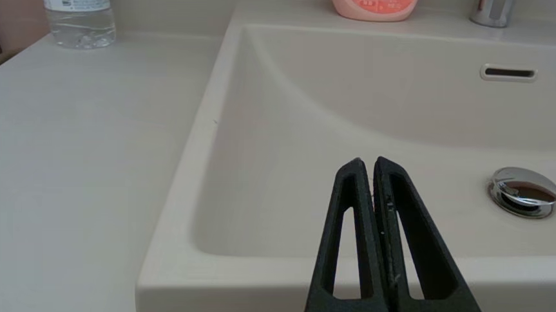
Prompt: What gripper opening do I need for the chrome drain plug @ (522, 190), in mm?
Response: About 65 mm

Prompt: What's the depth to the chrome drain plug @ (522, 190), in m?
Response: About 0.413 m

